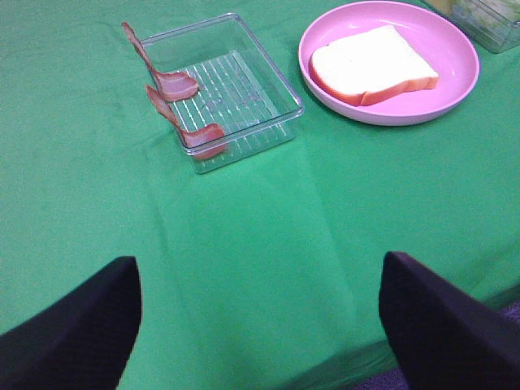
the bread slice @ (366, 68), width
About 12.9 cm
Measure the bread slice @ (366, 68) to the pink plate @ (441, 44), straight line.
About 12.3 cm
